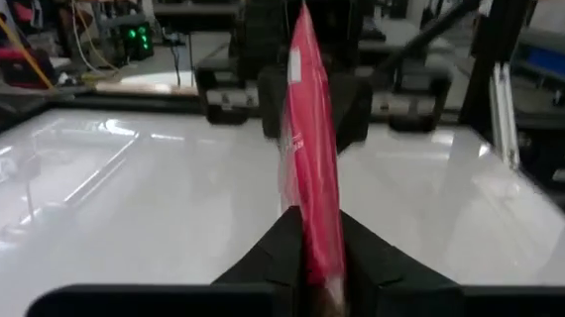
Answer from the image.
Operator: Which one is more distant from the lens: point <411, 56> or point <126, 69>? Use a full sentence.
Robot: From the camera's viewpoint, the farther of point <411, 56> and point <126, 69> is point <126, 69>.
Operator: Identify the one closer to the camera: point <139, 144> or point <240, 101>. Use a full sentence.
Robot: For point <139, 144> versus point <240, 101>, closer to the camera is point <240, 101>.
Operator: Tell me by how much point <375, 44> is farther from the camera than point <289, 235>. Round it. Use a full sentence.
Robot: Behind point <289, 235>, at a greater camera distance, sits point <375, 44>, by 74 centimeters.
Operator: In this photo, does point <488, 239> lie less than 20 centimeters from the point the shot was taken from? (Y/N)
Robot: N
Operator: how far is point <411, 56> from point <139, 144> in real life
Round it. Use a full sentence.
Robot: Measured point to point, point <139, 144> and point <411, 56> are 42 centimeters apart.
